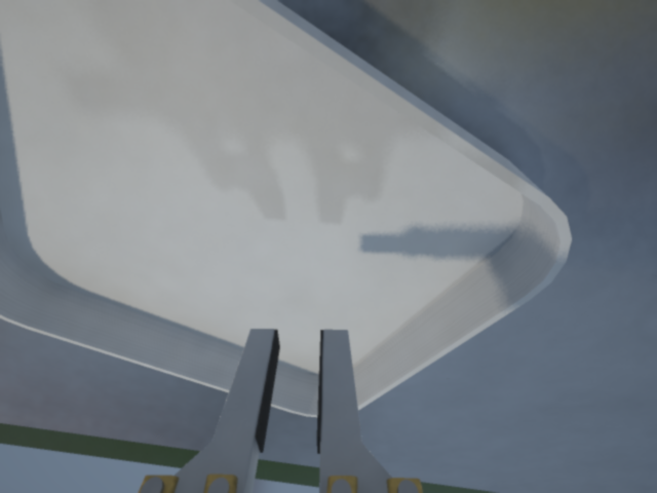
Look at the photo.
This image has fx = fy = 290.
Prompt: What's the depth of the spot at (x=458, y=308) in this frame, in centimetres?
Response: 15.8 centimetres

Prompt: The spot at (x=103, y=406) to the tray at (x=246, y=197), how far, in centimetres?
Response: 34.3 centimetres

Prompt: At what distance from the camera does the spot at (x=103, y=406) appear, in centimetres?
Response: 32.3 centimetres

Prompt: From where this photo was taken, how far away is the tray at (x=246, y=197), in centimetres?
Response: 14.3 centimetres

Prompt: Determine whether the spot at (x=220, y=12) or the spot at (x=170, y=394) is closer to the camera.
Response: the spot at (x=220, y=12)

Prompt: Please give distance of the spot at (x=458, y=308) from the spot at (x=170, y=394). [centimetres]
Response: 28.9 centimetres

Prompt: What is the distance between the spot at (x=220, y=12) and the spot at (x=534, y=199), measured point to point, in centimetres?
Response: 12.4 centimetres

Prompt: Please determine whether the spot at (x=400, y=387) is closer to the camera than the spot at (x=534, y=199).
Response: no

